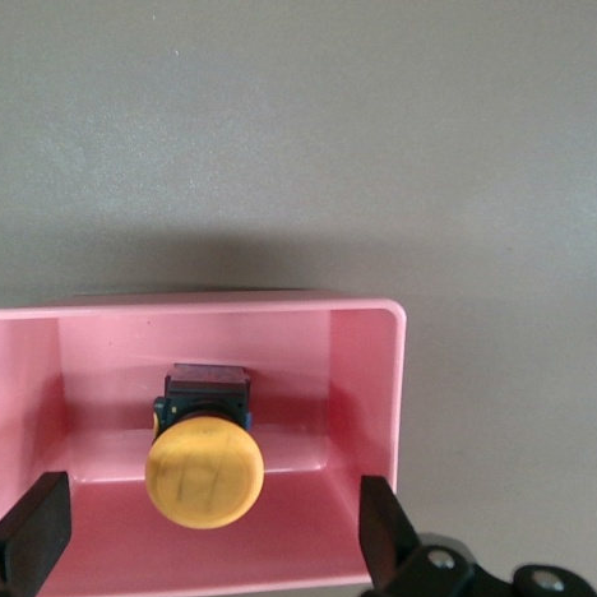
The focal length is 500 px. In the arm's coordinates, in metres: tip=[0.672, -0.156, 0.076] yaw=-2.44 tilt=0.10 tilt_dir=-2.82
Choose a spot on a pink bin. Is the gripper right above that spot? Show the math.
Pink bin: pixel (13, 397)
Going straight down, the gripper lands at: (219, 487)
Error right in the picture ≈ -0.074 m
Error up in the picture ≈ 0.026 m
Picture right, in the arm's axes = (cos(yaw), sin(yaw)) = (cos(-2.44), sin(-2.44)) = (-0.764, -0.645)
Picture up, in the arm's axes = (-sin(yaw), cos(yaw)) = (0.645, -0.764)
Move = error right × picture right + error up × picture up = -0.074 × (-0.764, -0.645) + 0.026 × (0.645, -0.764) = (0.073, 0.028) m
Target = tip + move = (0.672, -0.156) + (0.073, 0.028) = (0.745, -0.128) m
Length of the move = √(0.073² + 0.028²) = 0.078 m
Lined up (within 0.02 m)? 0.078 ≥ 0.02, so no
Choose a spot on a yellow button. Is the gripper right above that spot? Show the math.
Yellow button: pixel (204, 476)
Going straight down, the gripper lands at: (219, 487)
Error right in the picture ≈ -0.005 m
Error up in the picture ≈ 0.005 m
Picture right, in the arm's axes = (cos(yaw), sin(yaw)) = (cos(-2.44), sin(-2.44)) = (-0.764, -0.645)
Picture up, in the arm's axes = (-sin(yaw), cos(yaw)) = (0.645, -0.764)
Move = error right × picture right + error up × picture up = -0.005 × (-0.764, -0.645) + 0.005 × (0.645, -0.764) = (0.007, -0.001) m
Target = tip + move = (0.672, -0.156) + (0.007, -0.001) = (0.679, -0.157) m
Length of the move = √(0.007² + (-0.001)²) = 0.007 m
Lined up (within 0.02 m)? 0.007 < 0.02, so yes
